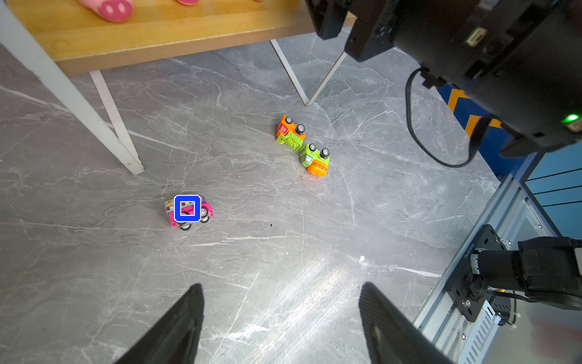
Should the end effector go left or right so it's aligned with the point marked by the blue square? left
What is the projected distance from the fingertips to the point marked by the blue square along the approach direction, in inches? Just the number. 5.5
